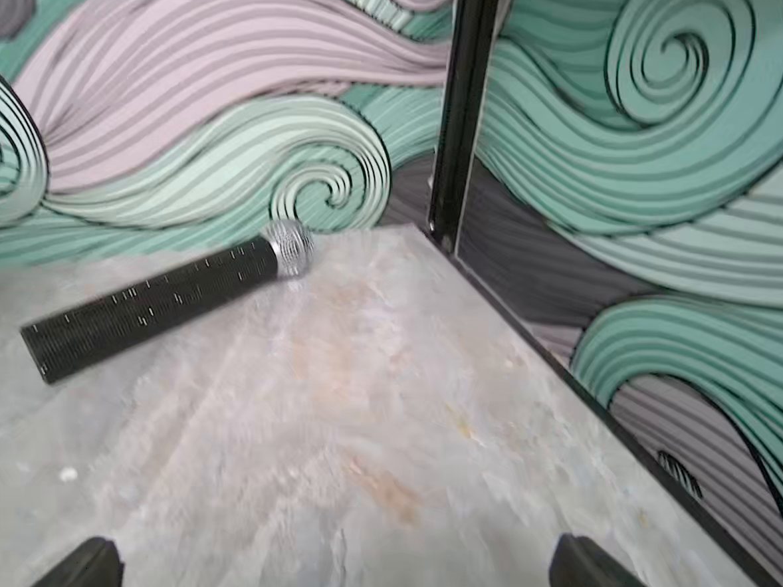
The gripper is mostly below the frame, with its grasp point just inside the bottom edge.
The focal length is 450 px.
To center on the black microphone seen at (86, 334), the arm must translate left.
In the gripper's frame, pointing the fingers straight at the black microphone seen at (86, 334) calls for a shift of 0.162 m to the left and 0.060 m down.
